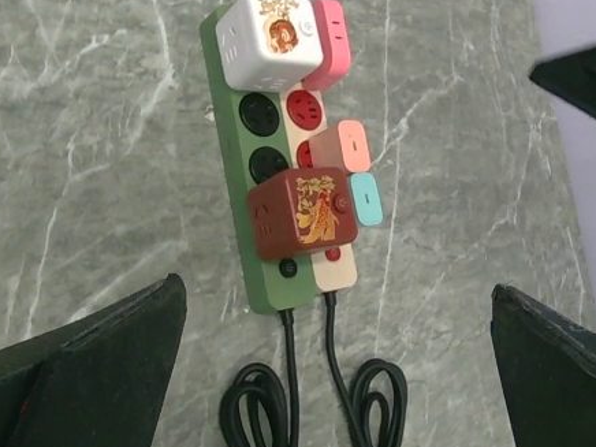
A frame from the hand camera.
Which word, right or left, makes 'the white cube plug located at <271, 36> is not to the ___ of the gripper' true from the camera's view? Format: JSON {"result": "right"}
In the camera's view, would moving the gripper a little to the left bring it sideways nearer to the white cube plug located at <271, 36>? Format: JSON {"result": "yes"}
